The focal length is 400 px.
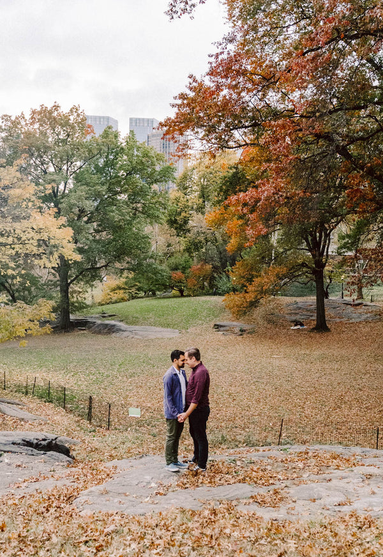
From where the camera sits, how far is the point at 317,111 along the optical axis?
892 centimetres

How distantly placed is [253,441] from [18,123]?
77.1ft

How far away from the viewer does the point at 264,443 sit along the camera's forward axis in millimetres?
8555

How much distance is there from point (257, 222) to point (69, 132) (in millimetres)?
18628

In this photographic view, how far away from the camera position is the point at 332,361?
15820 mm

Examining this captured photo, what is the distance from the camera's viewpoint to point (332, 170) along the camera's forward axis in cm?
1040

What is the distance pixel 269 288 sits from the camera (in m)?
20.5

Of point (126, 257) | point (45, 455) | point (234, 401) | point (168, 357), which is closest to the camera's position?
point (45, 455)

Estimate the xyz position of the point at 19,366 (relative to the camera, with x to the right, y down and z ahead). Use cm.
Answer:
(-728, 374, 1706)

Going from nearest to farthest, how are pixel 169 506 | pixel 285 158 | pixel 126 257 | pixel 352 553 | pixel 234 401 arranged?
pixel 352 553
pixel 169 506
pixel 285 158
pixel 234 401
pixel 126 257

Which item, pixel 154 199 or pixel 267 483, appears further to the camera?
pixel 154 199

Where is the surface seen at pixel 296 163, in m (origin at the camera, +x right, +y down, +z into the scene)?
(2.53, -2.76, 9.71)

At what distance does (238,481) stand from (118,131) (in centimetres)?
2671

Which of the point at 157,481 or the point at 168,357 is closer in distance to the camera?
the point at 157,481

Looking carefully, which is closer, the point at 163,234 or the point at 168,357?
the point at 168,357

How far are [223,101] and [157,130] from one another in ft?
7.31

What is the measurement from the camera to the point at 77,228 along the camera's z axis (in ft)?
80.2

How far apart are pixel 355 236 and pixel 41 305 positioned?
1488cm

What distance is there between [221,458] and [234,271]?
53.8ft

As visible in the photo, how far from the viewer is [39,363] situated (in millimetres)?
17906

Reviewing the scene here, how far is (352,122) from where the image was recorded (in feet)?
34.6

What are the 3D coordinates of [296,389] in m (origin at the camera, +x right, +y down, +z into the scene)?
(3.25, 3.43, 12.48)

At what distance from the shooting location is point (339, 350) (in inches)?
683
